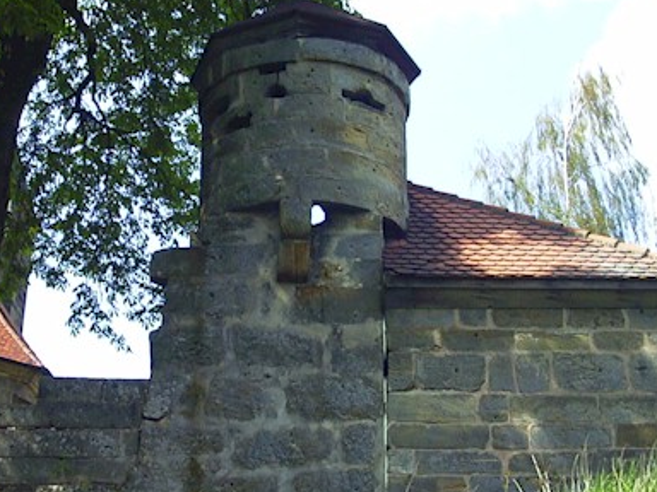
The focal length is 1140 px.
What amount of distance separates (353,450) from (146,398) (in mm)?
1514

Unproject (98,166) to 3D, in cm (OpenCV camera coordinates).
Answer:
(-246, -85, 1215)

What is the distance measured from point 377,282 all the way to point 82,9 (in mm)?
5934

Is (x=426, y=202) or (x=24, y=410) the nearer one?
(x=24, y=410)

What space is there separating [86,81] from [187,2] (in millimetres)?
1363

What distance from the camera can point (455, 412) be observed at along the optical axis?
8.19m

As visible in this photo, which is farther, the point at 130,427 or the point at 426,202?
the point at 426,202

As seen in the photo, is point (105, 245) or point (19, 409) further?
point (105, 245)

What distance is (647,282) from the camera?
8341mm

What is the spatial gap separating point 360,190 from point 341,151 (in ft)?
1.10

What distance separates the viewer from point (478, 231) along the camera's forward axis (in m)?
9.11

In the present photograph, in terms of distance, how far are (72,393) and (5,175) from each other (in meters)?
2.39

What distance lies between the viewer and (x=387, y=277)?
27.4 ft

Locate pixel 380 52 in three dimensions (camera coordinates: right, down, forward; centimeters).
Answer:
(42, -156, 919)

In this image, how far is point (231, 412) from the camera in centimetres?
809

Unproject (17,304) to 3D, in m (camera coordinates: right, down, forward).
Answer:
(-5.82, 1.11, 21.30)

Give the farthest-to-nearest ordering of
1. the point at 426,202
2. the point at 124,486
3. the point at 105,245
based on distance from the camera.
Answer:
the point at 105,245 > the point at 426,202 > the point at 124,486

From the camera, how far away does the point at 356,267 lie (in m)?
8.47

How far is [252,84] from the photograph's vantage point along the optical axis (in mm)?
8960

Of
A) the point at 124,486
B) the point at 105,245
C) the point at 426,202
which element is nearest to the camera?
the point at 124,486

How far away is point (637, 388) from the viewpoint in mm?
8265

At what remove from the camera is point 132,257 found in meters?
12.4

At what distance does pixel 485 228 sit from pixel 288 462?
2.54m
